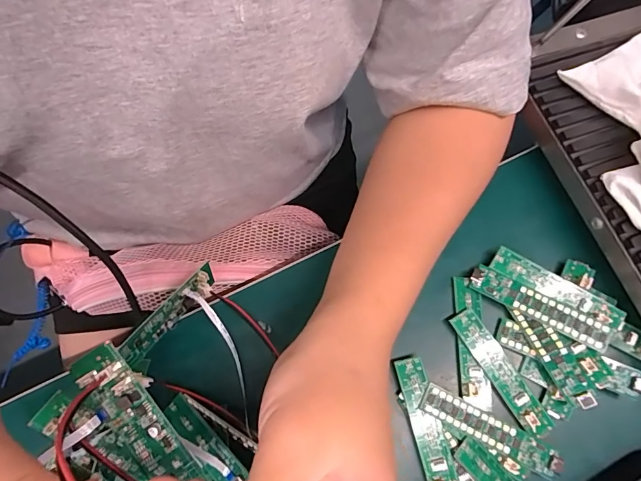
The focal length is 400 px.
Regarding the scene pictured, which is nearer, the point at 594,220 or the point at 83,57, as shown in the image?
the point at 83,57

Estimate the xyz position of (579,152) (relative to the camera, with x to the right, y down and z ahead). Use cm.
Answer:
(16.5, -5.6, 26.2)

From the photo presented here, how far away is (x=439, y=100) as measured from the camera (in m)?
0.240

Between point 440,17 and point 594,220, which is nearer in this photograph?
point 440,17

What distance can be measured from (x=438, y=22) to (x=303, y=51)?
7.3 cm

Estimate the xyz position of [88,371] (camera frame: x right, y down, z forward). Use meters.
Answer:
(-0.104, 0.058, 0.174)

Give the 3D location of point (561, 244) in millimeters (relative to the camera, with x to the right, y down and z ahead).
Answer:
(164, 3, 279)

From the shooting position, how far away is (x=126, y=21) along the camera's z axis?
180mm

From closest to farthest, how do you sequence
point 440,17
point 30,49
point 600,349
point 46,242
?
point 30,49 → point 440,17 → point 600,349 → point 46,242

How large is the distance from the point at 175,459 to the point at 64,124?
6.80 inches

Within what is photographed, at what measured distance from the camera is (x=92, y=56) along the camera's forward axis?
18.7 centimetres

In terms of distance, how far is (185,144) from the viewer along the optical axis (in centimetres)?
23.0

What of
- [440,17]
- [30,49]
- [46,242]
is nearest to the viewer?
[30,49]

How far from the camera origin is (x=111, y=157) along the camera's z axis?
223mm

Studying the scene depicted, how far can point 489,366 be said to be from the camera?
255 millimetres

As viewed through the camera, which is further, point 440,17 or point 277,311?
point 277,311

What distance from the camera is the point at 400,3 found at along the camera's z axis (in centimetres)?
21.9

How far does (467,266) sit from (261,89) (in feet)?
0.591

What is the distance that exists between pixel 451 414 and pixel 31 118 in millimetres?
278

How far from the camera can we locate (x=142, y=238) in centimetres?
33.8

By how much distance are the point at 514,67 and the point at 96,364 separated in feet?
0.905

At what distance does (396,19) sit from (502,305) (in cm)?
18.9

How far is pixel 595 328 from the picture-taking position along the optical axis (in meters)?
0.250
